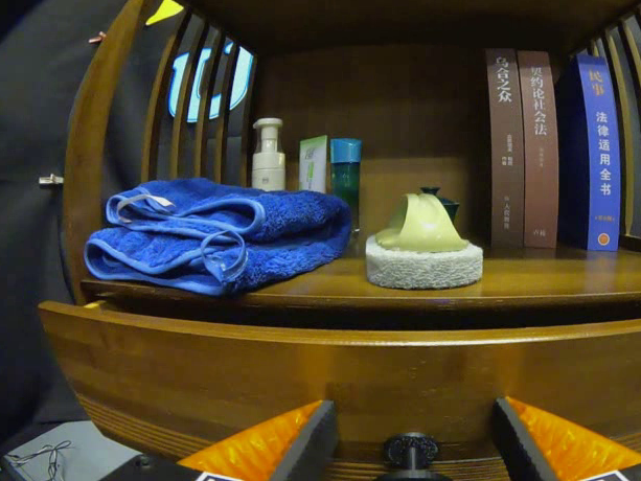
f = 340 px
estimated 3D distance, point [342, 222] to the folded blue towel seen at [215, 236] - 6.4 in
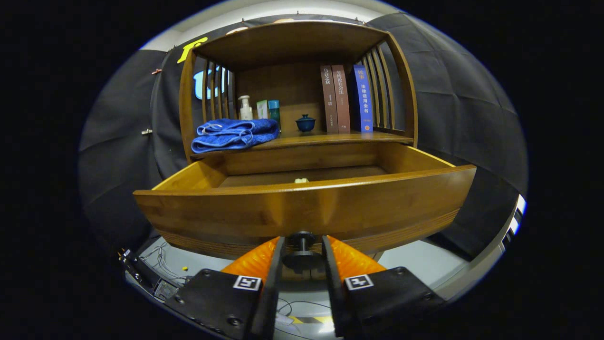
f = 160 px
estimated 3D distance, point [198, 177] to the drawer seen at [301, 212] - 11.2 in
